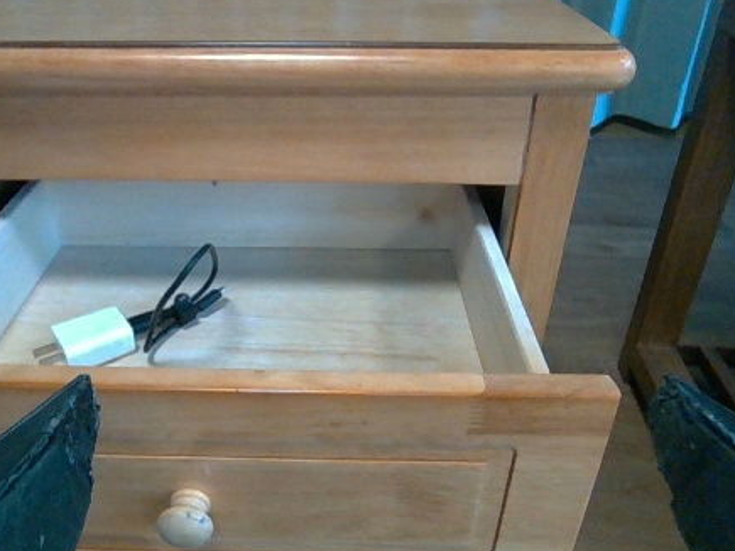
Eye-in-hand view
Distance, please: fingertips to the round pale knob @ [185, 518].
[A] 16.9 in
[B] 9.0 in
B
For alignment with the open drawer @ [325, 462], how much vertical motion in the tool frame does the gripper need?
[A] down 6.5 in
[B] up 6.5 in
A
left or right of the jaws: the charger @ [93, 335]
[A] left
[B] right
A
